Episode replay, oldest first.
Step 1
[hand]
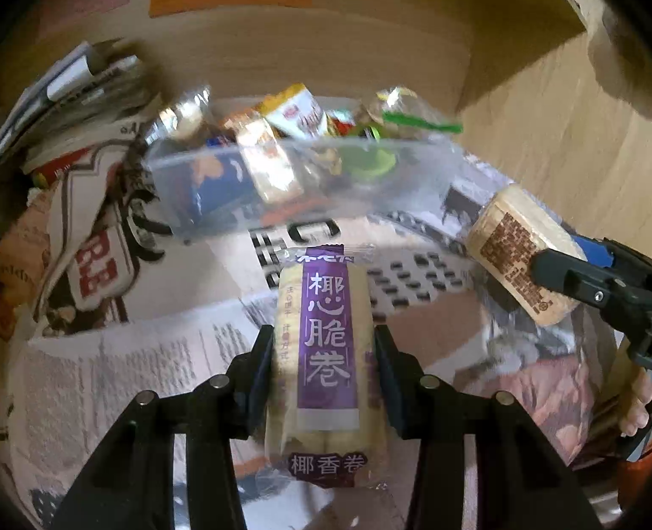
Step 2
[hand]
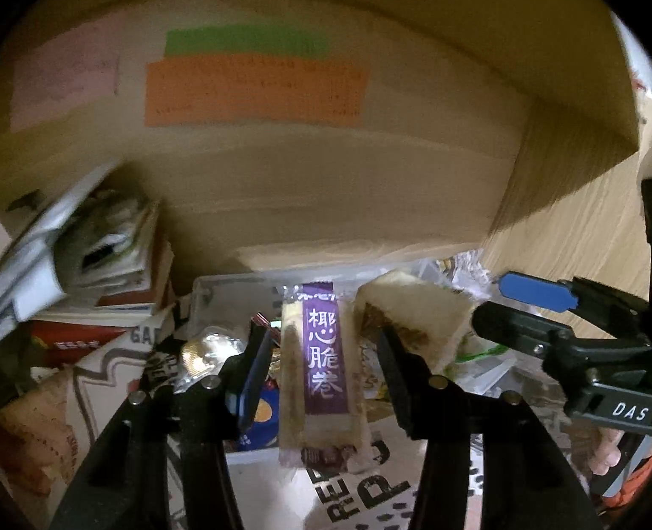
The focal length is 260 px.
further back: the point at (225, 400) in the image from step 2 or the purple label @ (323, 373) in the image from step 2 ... the purple label @ (323, 373) in the image from step 2
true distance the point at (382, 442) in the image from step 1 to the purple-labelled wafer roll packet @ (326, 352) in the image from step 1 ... 4.1cm
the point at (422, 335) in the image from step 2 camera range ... 14.4cm
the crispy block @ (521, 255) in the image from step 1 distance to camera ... 10.5cm
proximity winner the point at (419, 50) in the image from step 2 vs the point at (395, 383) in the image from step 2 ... the point at (395, 383) in the image from step 2
